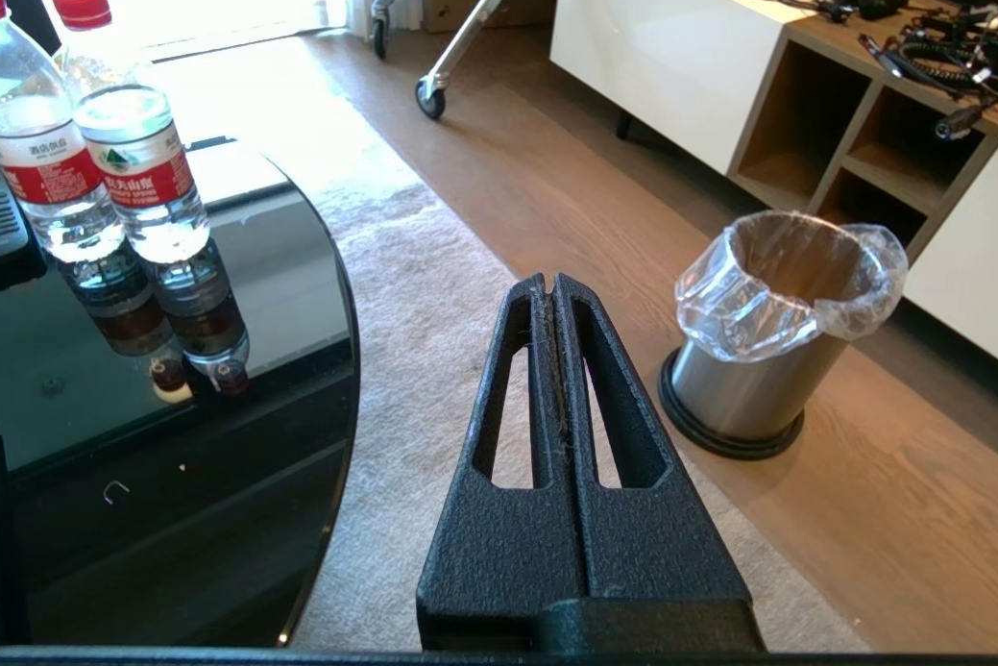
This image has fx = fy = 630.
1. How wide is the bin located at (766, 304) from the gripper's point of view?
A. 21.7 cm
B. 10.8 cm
A
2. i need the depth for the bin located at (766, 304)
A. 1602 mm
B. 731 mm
B
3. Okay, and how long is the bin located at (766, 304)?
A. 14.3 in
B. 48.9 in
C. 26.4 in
A
